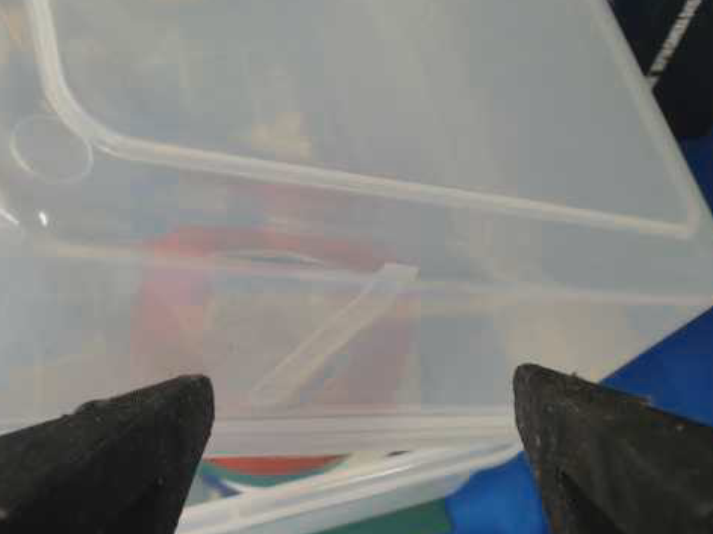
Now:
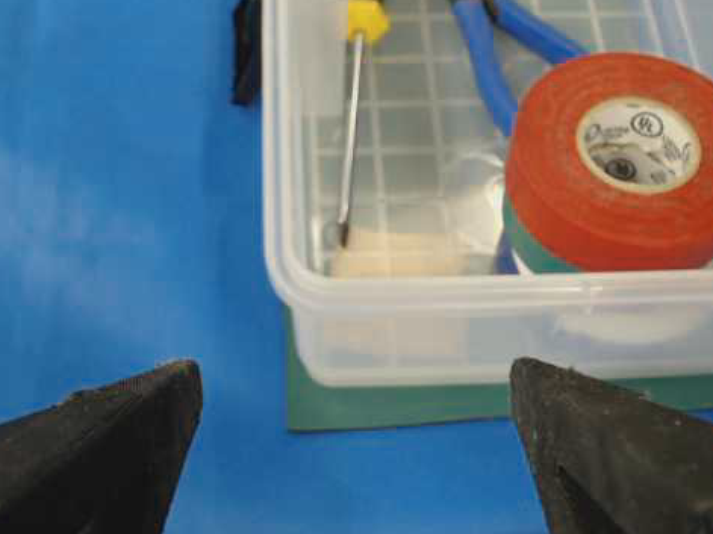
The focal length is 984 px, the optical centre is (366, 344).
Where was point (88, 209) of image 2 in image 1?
out of view
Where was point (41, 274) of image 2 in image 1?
out of view
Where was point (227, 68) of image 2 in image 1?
out of view
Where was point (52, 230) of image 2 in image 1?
out of view
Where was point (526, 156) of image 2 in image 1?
hidden
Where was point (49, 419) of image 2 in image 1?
on the gripper
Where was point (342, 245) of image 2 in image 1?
hidden
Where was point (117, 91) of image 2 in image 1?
out of view
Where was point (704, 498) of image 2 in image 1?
on the gripper
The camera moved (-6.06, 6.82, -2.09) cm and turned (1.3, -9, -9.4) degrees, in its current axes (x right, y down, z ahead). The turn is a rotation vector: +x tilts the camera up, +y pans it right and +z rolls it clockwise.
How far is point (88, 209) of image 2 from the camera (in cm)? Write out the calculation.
Same point in image 1: out of view, so can't triangulate
Depth by eye ~ 36.9 cm
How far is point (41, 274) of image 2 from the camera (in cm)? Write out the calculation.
Same point in image 1: out of view, so can't triangulate
Depth by eye ~ 35.5 cm
